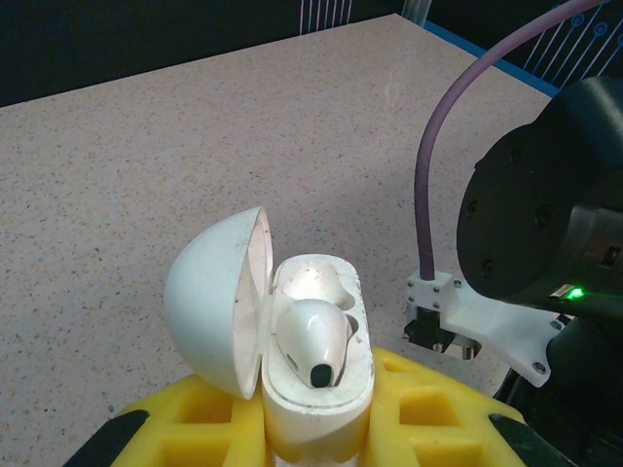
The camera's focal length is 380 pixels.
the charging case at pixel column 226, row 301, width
Around 4.7 cm, I'd say.
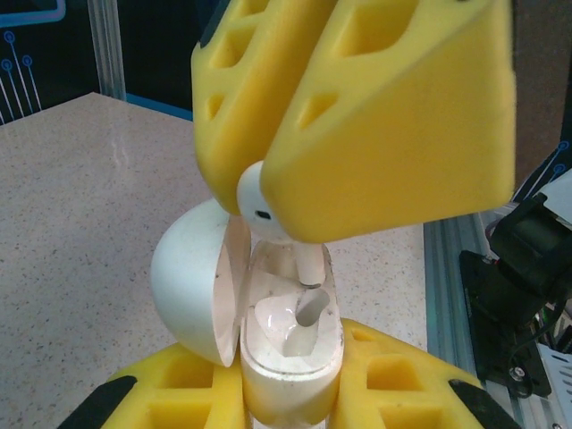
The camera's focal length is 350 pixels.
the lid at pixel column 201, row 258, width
Around 1.8 cm, I'd say.
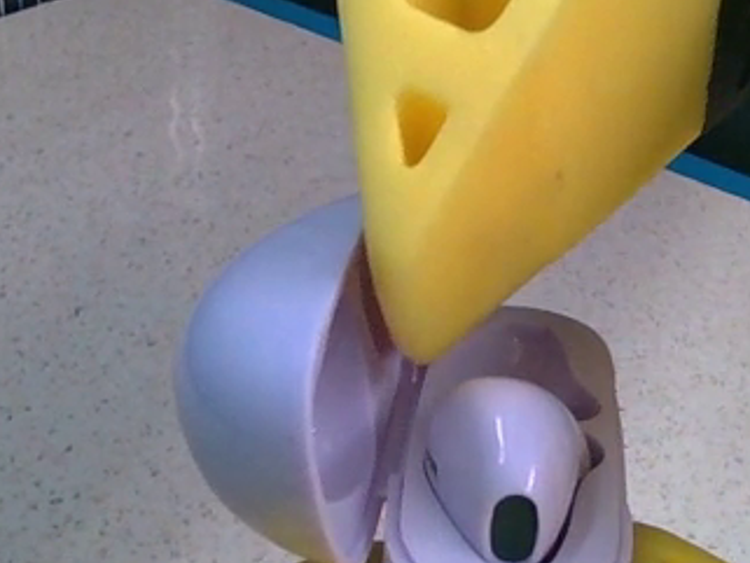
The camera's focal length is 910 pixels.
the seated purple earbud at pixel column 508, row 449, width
Around 1.3 cm, I'd say.
